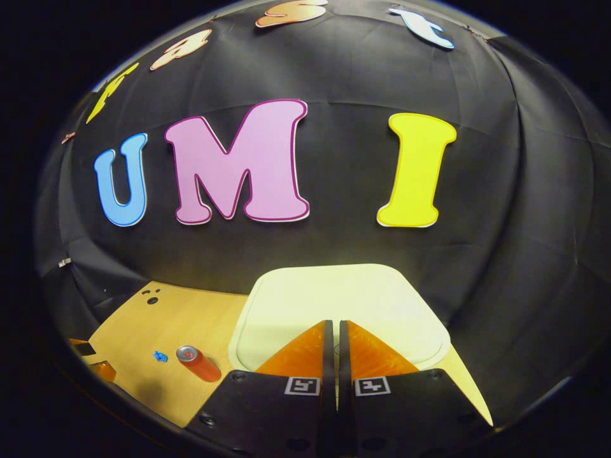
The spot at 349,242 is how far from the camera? 49.0 centimeters
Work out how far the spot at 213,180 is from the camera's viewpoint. 43.4 centimeters
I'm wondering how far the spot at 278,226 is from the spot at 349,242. 17.8 centimeters
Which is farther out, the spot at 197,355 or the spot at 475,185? The spot at 475,185
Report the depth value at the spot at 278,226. 48.1 centimeters
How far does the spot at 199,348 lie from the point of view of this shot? 42.1 centimeters
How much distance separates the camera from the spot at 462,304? 54.5 centimeters
